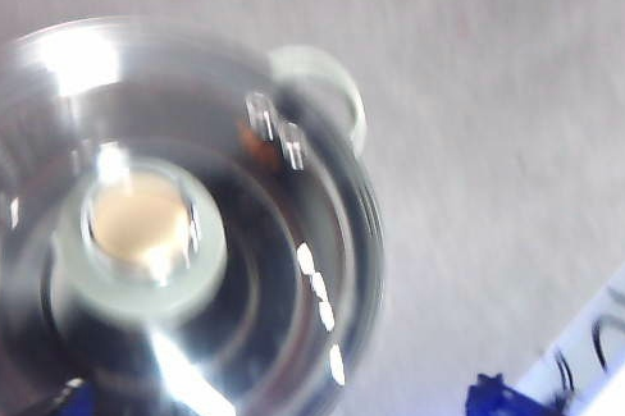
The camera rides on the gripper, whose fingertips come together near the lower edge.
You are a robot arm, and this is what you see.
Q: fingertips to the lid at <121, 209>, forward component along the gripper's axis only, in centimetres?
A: 11.6 cm along the approach axis.
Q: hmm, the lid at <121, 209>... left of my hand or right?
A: For the lid at <121, 209>, it's left.
